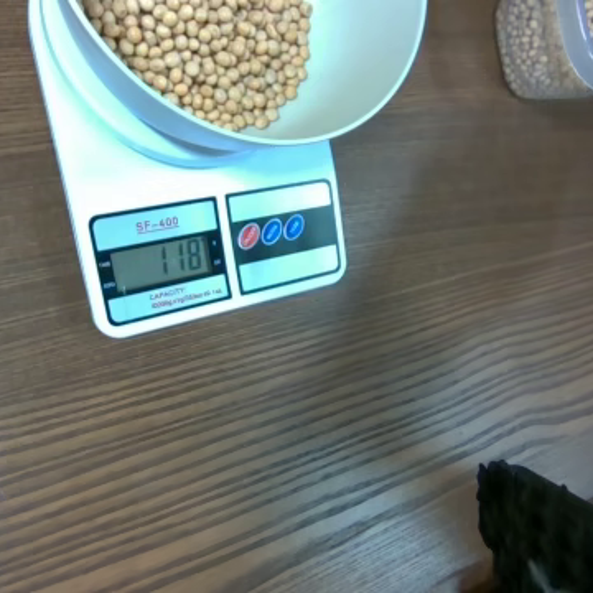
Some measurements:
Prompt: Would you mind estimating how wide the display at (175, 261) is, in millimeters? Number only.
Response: 20

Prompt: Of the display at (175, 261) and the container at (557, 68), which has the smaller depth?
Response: display

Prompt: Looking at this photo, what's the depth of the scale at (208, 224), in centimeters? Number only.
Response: 28.2

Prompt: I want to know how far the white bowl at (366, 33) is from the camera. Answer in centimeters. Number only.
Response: 26.0

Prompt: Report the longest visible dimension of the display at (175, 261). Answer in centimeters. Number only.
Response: 5.1

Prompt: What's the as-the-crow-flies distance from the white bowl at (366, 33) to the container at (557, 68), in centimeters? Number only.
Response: 17.9

